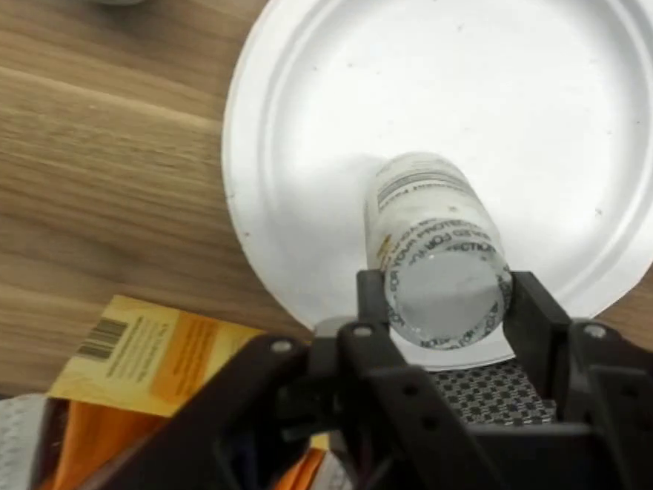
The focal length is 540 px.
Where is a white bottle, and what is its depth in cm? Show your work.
Pixel: (433, 240)
Edges: (382, 271), (494, 226)
Apparent size = √((494 - 382)² + (271 - 226)²) = 121 px
Real size ≈ 3.7 cm
Distance from the camera = focal length × real size / apparent size = 540 × 3.7 / 121 = 16.5 cm
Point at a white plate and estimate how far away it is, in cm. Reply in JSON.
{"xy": [512, 66], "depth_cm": 25.1}
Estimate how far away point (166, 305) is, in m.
0.279
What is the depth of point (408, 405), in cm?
9.3
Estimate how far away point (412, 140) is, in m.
0.260
